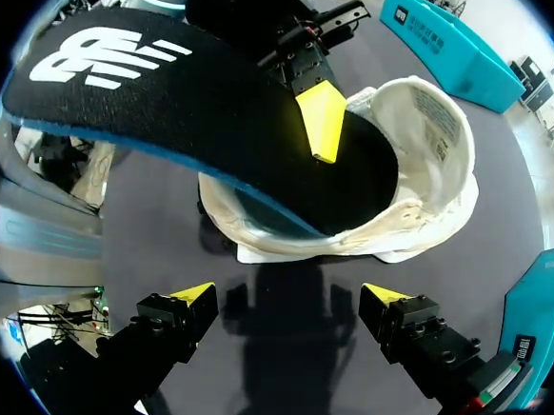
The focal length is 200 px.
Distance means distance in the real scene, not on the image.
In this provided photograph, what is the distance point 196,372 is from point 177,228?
178 millimetres

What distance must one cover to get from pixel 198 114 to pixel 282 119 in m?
0.038

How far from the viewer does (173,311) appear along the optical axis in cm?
6.2

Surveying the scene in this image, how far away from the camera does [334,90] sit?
0.084 metres

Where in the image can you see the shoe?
(419, 123)

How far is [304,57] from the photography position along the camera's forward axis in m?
0.095

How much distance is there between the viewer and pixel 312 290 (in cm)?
18.4

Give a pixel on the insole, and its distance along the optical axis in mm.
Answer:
(190, 104), 49 mm

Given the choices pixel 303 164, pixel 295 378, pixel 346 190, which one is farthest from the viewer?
pixel 295 378

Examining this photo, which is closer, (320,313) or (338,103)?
(338,103)

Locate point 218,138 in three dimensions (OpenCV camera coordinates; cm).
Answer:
(-1.8, -2.1, 5.6)

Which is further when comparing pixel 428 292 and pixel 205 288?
pixel 428 292

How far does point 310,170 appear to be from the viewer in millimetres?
89

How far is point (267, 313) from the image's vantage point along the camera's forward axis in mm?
181

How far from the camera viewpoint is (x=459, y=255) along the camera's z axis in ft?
0.574

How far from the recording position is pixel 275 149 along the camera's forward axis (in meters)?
0.074

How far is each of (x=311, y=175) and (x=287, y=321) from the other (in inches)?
6.17

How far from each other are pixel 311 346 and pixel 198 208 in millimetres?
194

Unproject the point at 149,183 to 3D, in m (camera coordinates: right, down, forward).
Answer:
(-0.172, -0.034, 0.231)
